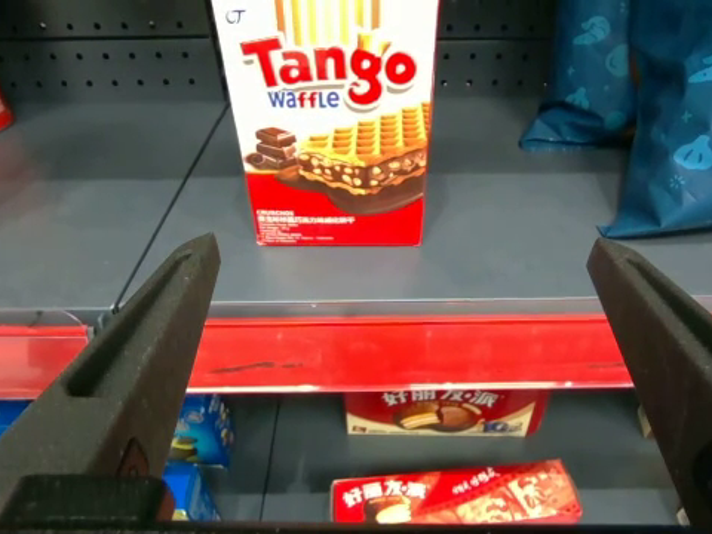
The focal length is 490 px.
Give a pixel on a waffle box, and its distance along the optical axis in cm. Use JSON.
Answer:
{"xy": [331, 120], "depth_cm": 26.1}

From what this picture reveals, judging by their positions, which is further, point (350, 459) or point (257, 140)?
point (350, 459)

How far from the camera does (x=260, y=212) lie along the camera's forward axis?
0.965 feet

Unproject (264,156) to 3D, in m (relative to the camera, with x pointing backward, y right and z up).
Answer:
(-0.272, -0.050, 0.062)

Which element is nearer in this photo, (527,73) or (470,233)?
(470,233)

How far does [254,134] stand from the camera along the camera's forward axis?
0.26 m

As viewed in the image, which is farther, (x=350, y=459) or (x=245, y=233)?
(x=350, y=459)

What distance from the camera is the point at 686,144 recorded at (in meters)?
0.27

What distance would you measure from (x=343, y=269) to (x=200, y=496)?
1.313 ft

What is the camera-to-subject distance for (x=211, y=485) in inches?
24.60

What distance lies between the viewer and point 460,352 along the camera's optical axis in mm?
261

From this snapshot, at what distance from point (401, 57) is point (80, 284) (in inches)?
8.47

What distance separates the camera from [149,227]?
0.32 meters

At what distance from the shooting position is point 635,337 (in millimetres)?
102

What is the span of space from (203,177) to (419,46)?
20.1 centimetres

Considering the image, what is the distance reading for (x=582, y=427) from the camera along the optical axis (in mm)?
649

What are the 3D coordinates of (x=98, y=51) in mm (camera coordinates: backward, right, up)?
(-469, -246, 207)

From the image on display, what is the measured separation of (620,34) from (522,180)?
126 millimetres
